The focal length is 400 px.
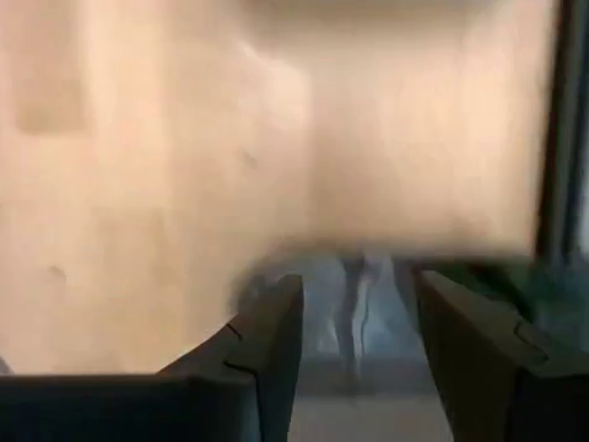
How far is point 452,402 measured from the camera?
8.0 cm

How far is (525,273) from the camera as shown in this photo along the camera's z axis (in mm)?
227

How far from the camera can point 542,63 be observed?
0.814 feet

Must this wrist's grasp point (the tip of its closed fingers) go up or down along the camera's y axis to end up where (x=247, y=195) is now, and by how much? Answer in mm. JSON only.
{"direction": "up", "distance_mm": 35}

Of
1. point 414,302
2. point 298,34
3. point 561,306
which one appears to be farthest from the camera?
point 414,302

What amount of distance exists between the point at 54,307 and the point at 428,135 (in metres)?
0.283

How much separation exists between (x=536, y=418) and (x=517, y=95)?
10.01 inches

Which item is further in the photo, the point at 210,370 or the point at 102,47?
the point at 102,47

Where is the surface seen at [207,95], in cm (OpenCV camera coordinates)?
(-5.5, -8.0, 25.8)

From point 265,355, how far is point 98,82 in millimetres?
253

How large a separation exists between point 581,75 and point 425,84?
0.327 feet

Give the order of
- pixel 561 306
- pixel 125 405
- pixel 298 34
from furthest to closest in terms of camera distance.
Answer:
pixel 298 34, pixel 561 306, pixel 125 405

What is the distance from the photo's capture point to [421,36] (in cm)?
24.8

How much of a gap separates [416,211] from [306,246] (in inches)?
3.11

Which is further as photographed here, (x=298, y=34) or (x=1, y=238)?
(x=1, y=238)

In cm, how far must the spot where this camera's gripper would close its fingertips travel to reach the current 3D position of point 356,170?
16.6

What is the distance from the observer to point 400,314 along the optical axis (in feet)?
0.920

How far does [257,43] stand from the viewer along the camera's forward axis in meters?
0.252

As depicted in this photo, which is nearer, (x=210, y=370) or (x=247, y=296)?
(x=210, y=370)

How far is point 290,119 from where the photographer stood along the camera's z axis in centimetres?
26.0

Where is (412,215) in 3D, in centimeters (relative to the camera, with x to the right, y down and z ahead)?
(8.1, -0.4, 26.8)

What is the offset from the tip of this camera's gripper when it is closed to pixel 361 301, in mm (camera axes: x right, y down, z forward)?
(30, 38, 171)

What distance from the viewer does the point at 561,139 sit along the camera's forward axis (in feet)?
0.835

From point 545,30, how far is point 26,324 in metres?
0.403

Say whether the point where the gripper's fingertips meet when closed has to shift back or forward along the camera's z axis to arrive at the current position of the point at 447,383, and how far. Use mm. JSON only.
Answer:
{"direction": "back", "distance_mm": 25}

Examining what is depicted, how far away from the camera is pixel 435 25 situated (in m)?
0.247

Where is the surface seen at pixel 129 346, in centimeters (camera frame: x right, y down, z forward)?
(-11.7, 9.0, 29.1)
